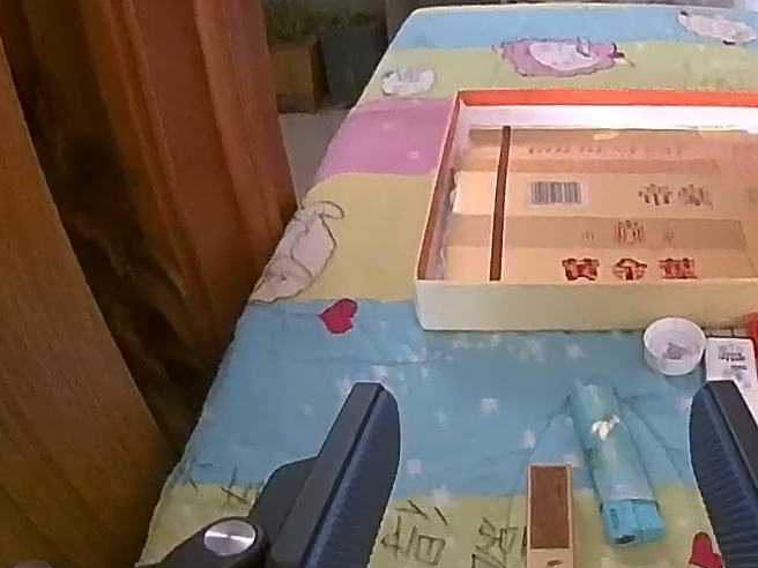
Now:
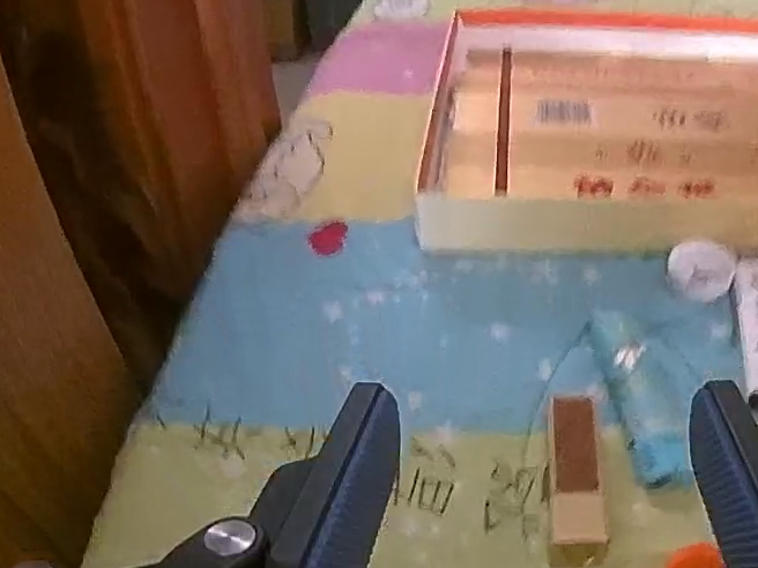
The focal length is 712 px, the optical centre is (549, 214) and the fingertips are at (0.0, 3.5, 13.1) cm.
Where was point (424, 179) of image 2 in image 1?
[424, 264]
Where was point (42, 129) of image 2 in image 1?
[78, 223]
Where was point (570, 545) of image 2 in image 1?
out of view
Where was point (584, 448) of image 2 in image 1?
[558, 511]
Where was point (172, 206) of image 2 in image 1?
[198, 287]
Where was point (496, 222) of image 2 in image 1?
[489, 303]
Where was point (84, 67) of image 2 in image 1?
[117, 173]
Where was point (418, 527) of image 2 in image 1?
out of view
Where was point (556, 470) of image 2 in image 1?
[532, 530]
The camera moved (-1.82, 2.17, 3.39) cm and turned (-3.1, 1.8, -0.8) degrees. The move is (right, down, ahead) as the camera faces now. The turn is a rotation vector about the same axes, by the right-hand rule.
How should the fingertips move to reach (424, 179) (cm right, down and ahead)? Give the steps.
Same point in image 1: (424, 264)
Lens distortion: small
Without the rotation = (424, 264) rotated by (3.1, -1.8, 0.8) degrees = (401, 224)
Parallax in y = 224 - 179 = 45 px
Pixels from centre = 224 - 214 = 10 px
Depth = (focal length · move down - pixels from centre · move ahead) / parallax = (712 · 2.17 - 10 · 3.39) / 45 = (1545.04 - 33.9) / 45 = 1511.14 / 45 = 33.6 cm
Right of the camera = (x - centre x) · depth / focal length = (424 - 549) · 33.6 / 712 = -5.9 cm
Down from the camera = (y - centre y) · depth / focal length = (179 - 214) · 33.6 / 712 = -1.7 cm
Offset = (right, down, depth) - fingertips = (-5.9, -1.7, 33.6) - (0.0, 3.5, 13.1) = (-5.9, -5.2, 20.5) cm
If I closed now, would that point be between the fingertips? no
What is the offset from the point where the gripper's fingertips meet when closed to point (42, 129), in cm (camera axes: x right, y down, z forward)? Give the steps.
Same point in image 1: (78, 223)
Lens distortion: too large to triangulate
Depth by eye ≈ 22.2 cm
Right of the camera ≈ -19.6 cm
Down from the camera ≈ -3.3 cm
Offset = (right, down, depth) - fingertips = (-19.6, -3.3, 22.2) - (0.0, 3.5, 13.1) = (-19.6, -6.8, 9.1) cm
If I closed now, would that point be between the fingertips? no
